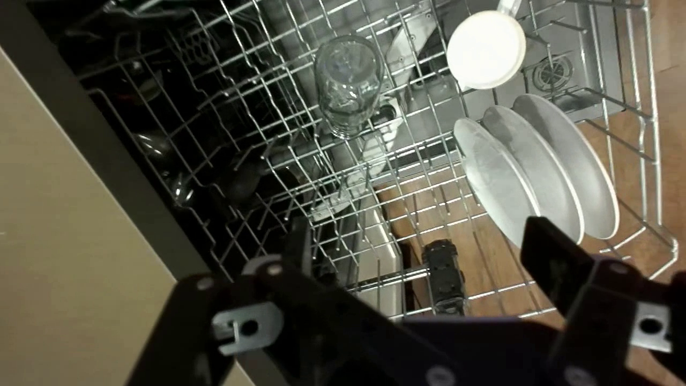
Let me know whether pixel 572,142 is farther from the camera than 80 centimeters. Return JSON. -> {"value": false}
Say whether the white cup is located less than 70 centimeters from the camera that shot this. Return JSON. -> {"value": true}
